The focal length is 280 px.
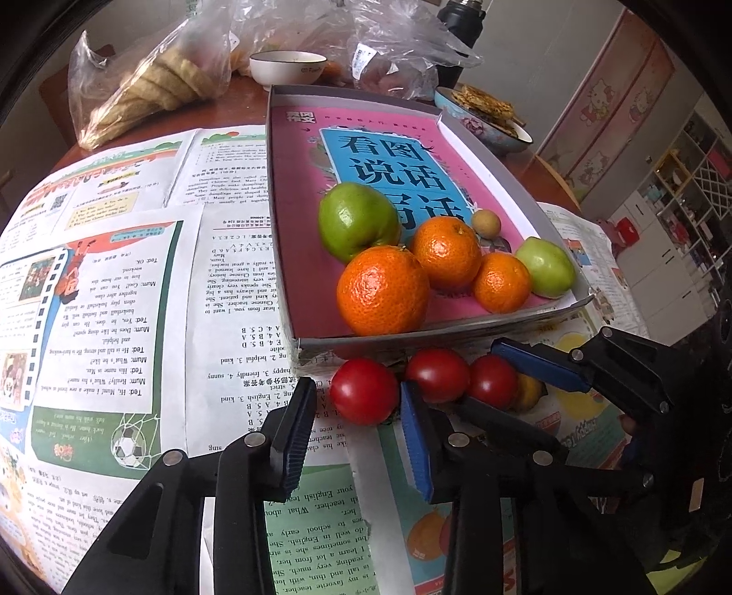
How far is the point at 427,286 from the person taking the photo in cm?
11.4

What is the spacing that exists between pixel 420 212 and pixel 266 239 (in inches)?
4.51

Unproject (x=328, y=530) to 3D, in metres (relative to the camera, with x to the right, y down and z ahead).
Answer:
(-0.014, 0.095, 0.096)

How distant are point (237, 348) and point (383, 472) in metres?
0.091

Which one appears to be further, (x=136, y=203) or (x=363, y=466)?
(x=136, y=203)

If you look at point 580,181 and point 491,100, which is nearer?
point 491,100

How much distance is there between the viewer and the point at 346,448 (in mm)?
118

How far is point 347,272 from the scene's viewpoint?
0.387 ft

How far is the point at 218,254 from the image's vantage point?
15.2 cm

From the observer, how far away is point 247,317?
138 mm

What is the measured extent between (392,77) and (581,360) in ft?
1.428

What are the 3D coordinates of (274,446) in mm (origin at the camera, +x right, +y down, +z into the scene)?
(-26, 40, 76)

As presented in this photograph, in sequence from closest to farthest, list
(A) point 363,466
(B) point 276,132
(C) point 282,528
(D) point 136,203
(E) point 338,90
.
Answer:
1. (C) point 282,528
2. (A) point 363,466
3. (D) point 136,203
4. (B) point 276,132
5. (E) point 338,90

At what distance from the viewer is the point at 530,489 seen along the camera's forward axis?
2.16 inches

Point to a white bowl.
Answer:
[287, 67]

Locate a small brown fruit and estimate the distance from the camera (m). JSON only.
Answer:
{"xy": [486, 223], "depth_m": 0.192}

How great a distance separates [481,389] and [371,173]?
18.2 centimetres

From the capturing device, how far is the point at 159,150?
0.630 ft

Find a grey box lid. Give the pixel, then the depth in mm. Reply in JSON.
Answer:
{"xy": [458, 331], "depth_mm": 117}

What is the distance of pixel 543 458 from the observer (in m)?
0.062
